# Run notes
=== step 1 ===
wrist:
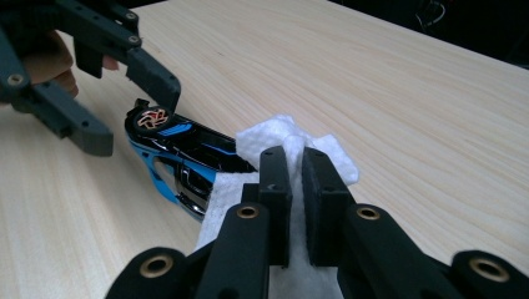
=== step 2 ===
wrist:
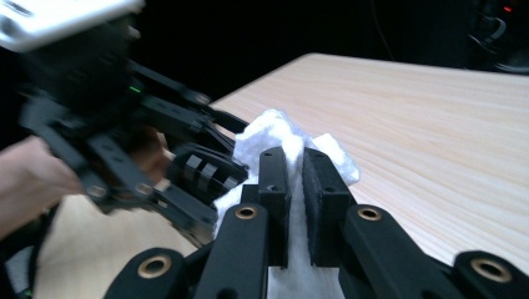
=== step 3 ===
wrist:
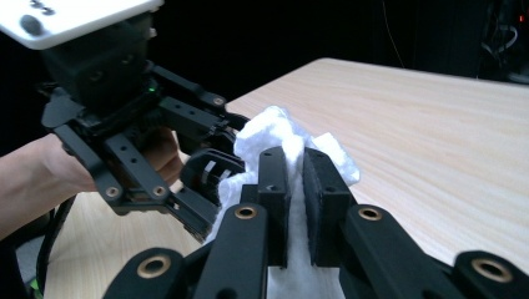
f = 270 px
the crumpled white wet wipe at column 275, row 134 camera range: 0.115 metres
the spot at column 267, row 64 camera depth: 0.947 metres
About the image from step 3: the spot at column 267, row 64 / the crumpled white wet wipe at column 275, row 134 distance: 0.882 metres
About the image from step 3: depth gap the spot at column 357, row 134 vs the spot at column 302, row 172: 0.261 metres
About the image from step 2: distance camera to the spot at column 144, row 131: 0.188 metres
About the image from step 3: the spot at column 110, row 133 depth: 0.150 metres
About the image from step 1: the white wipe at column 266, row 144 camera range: 0.094 metres
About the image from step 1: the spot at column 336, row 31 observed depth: 0.386 metres
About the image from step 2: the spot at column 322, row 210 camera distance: 0.070 metres
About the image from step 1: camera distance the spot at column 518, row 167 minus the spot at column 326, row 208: 0.141 metres
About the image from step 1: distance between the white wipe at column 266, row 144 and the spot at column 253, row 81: 0.214 metres
